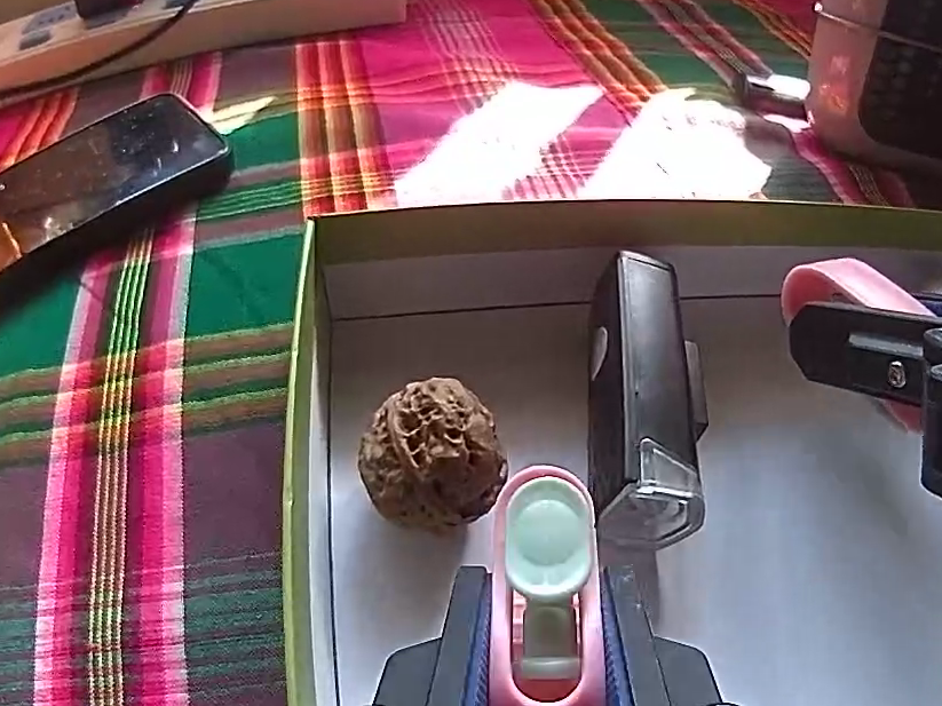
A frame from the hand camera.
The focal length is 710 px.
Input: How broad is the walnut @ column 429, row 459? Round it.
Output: ~1 in
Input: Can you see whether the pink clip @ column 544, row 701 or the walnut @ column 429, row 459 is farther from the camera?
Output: The walnut
